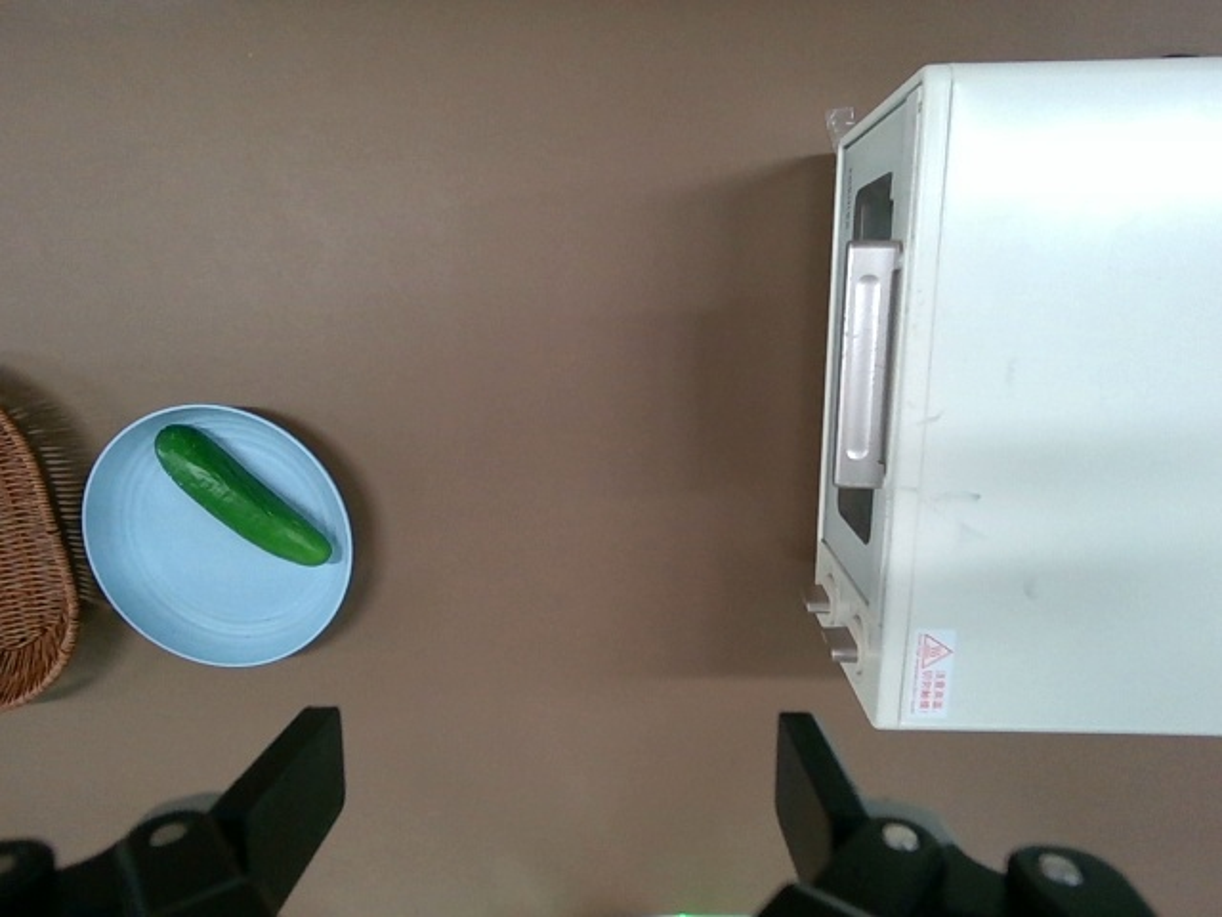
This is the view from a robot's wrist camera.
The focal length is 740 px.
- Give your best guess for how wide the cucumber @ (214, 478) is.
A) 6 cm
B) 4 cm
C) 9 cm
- B)
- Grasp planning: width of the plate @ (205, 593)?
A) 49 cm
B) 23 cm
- B)
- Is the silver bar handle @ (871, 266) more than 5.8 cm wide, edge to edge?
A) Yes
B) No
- B)
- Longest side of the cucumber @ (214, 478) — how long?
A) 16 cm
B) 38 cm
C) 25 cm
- A)
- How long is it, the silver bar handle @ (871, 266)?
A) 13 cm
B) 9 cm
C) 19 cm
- A)
